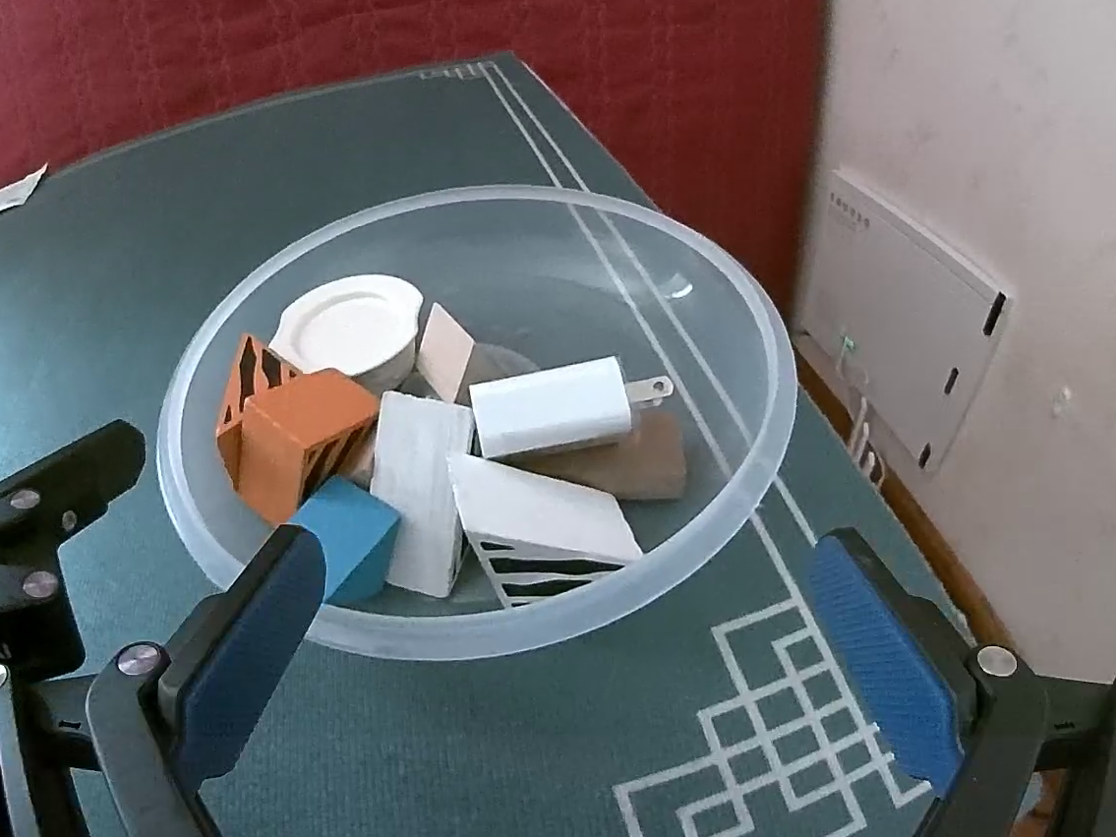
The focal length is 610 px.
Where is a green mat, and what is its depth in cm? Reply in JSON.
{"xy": [465, 792], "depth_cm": 10.4}
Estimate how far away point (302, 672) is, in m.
0.122
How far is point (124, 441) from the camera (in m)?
0.123
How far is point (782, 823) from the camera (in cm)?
9.5
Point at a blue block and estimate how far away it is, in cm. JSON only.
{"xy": [357, 541], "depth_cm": 14.2}
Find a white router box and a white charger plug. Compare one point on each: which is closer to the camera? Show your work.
White router box: pixel (908, 359), depth ≈ 73.5 cm
White charger plug: pixel (549, 418), depth ≈ 14.1 cm
Compare the depths: 14.1 < 73.5
Answer: white charger plug
